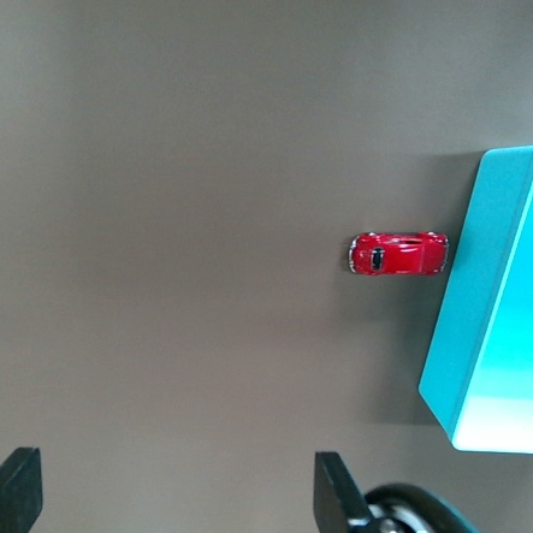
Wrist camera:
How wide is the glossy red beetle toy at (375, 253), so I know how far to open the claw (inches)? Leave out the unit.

1.7

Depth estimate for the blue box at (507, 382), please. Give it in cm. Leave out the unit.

59.3

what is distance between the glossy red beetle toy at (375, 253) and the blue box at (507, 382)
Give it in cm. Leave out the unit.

27.0

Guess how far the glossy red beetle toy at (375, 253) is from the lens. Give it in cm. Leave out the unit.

50.6

